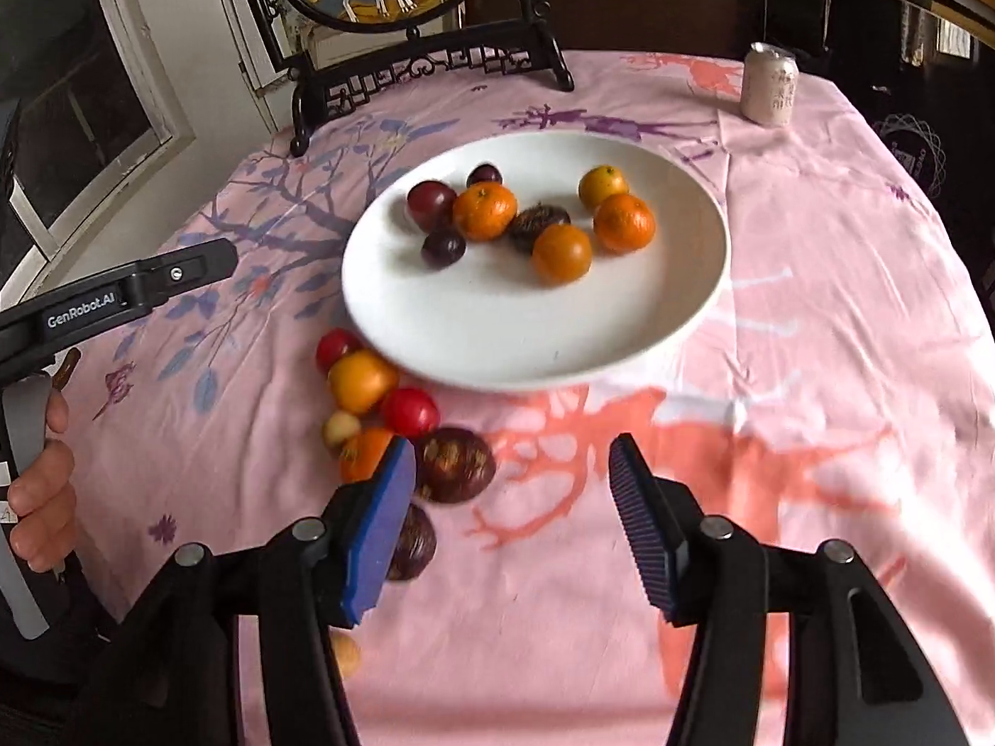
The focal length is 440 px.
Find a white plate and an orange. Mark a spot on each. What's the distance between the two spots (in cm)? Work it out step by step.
White plate: pixel (493, 331), depth ≈ 25.9 cm
Orange: pixel (562, 254), depth ≈ 25.1 cm
Gap in the image plane ≈ 6.0 cm
Depth gap = 25.9 − 25.1 = 0.8 cm
Total distance = √(gap in the image plane² + depth gap²) = √(6.0² + 0.8²) = 6.1 cm
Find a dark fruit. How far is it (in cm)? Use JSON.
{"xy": [453, 464], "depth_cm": 19.6}
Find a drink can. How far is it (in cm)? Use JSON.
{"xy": [768, 83], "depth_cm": 35.5}
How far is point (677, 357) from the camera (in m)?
0.23
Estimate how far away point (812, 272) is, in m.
0.26
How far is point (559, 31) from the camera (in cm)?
100.1
